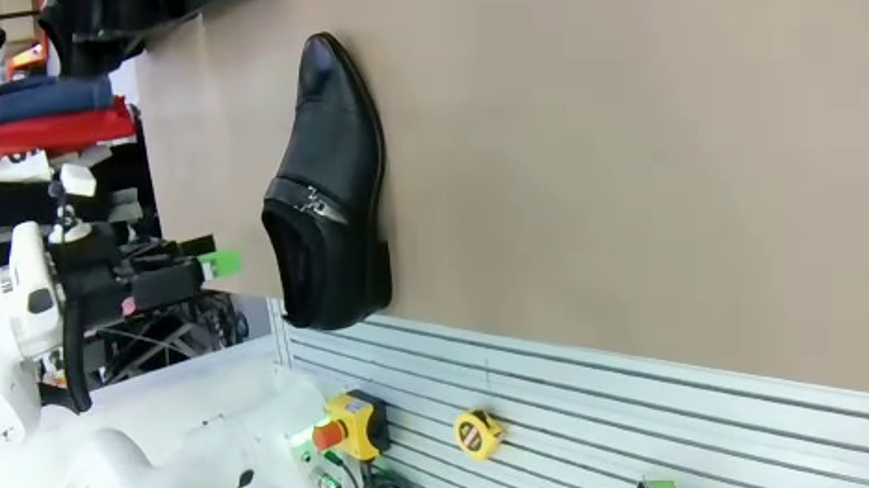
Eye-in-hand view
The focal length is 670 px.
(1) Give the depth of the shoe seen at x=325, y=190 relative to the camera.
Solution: 58.2 centimetres
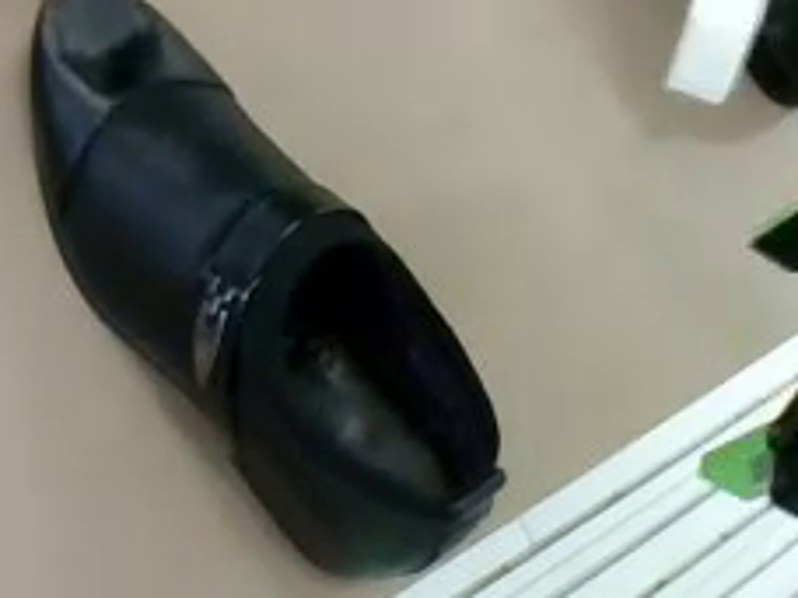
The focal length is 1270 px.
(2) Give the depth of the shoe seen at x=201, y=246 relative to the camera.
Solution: 45.0 centimetres
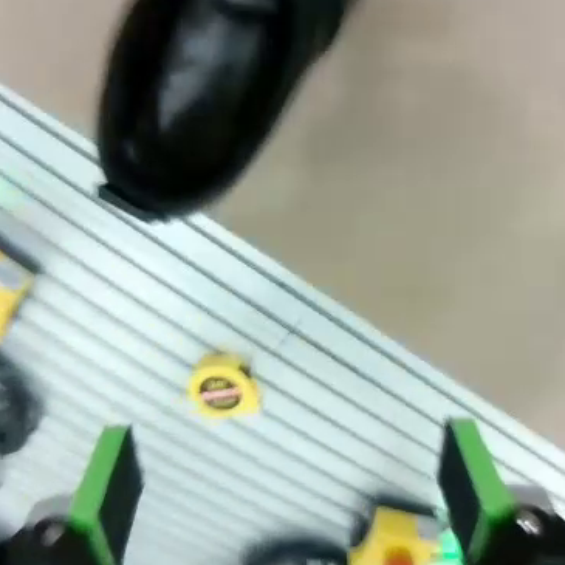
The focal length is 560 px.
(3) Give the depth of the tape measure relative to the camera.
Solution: 49.7 centimetres
